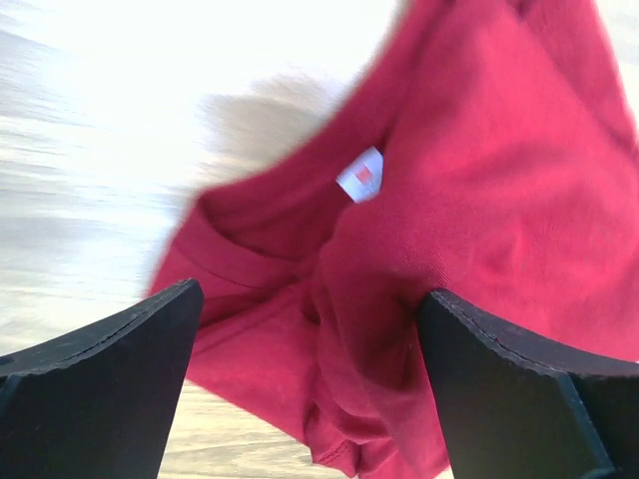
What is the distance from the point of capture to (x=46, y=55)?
16.0 cm

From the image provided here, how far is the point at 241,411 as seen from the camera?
0.236 meters

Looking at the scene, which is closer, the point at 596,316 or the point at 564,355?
the point at 564,355

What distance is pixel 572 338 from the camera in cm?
23.2

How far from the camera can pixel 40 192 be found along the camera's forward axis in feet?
0.580

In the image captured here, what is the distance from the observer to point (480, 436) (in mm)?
91

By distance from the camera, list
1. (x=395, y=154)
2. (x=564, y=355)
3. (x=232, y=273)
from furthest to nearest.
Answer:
(x=232, y=273) → (x=395, y=154) → (x=564, y=355)

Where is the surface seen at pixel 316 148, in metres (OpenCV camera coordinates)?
(-0.003, -0.047, 0.190)

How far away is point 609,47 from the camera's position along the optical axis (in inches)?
7.55

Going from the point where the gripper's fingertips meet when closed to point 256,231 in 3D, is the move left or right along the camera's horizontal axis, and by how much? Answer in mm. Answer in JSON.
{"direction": "left", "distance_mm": 28}

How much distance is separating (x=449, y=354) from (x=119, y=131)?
16.5 centimetres

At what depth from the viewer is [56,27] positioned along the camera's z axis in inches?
6.21

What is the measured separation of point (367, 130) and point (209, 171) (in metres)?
0.079

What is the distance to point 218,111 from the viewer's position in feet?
0.585

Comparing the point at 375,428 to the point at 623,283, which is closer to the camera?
the point at 375,428

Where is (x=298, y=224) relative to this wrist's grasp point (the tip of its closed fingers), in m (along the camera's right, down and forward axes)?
(-0.007, -0.027, 0.051)

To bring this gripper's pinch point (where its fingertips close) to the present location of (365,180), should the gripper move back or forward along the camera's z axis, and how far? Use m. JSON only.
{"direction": "forward", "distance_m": 0.043}

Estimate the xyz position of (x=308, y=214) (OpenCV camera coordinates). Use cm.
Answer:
(-0.7, -1.6, 20.0)

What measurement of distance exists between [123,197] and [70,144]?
31 millimetres

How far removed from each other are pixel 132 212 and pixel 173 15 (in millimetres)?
89

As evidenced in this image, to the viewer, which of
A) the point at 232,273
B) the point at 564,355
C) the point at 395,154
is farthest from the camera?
the point at 232,273

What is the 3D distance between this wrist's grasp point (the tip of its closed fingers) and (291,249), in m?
0.057

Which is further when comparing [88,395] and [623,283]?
[623,283]

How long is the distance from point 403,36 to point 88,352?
0.177 metres

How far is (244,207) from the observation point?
0.193m

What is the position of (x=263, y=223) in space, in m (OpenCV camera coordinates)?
(-0.030, -0.011, 0.197)

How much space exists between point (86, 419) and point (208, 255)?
0.389ft
